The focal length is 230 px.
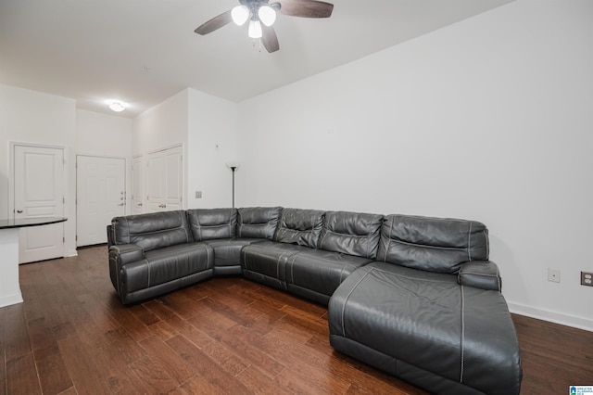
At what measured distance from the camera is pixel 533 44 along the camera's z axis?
2.13 metres

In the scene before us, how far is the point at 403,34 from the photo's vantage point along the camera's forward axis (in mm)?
2645

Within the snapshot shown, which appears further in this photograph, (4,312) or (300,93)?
(300,93)

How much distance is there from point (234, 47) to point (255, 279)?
2932mm

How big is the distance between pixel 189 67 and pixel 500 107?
12.6 ft

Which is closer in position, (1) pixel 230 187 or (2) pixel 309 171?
(2) pixel 309 171

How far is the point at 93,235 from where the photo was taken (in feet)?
16.6

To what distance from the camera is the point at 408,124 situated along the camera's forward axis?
2.79 meters

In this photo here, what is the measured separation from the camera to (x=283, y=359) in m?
1.65

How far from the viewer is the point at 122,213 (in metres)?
5.43

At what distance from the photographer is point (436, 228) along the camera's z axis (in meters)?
2.28

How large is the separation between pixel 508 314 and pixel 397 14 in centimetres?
271

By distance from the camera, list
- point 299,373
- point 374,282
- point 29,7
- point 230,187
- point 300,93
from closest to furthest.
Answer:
point 299,373, point 374,282, point 29,7, point 300,93, point 230,187

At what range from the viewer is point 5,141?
3.76 meters

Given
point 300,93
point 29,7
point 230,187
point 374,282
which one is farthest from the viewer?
point 230,187

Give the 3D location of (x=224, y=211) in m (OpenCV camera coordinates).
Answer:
(-1.20, 0.24, 3.85)

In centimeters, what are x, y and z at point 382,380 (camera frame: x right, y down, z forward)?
(55, 116, 147)

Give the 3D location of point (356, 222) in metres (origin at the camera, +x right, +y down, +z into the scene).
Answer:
(0.73, 0.31, 2.81)

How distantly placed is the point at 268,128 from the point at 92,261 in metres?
3.83

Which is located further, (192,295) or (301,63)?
(301,63)

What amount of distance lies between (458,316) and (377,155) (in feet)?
6.88

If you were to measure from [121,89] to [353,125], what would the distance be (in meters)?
4.01

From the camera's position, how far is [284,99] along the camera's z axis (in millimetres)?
3992
